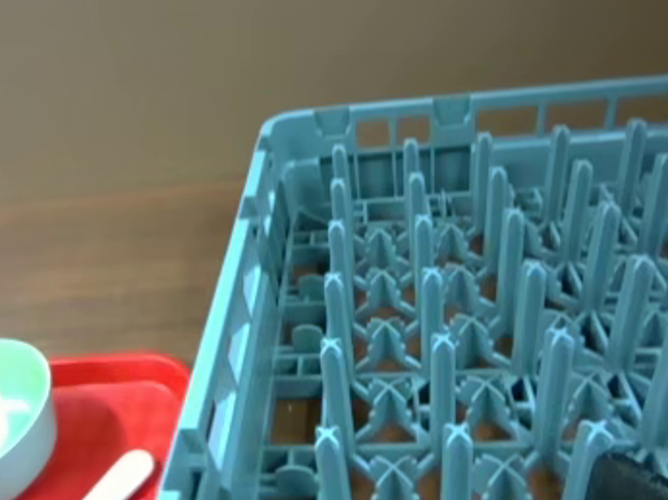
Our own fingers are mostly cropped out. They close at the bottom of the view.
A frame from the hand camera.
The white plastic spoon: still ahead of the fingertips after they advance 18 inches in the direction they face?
Nope
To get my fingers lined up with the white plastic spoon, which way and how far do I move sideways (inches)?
4 inches left
